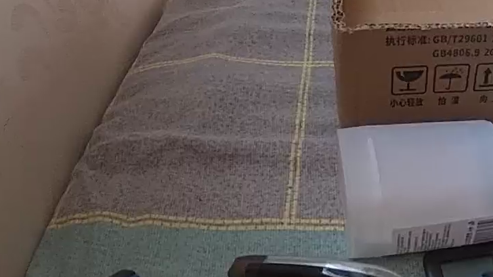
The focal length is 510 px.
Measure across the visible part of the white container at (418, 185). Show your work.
True span ≈ 6.3 cm
Edge pixels: (424, 122), (437, 248)
Apparent span = √((437 − 424)² + (248 − 122)²) = 127 px
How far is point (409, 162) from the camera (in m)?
0.233
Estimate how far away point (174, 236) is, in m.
0.262
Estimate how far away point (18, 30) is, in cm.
24.9
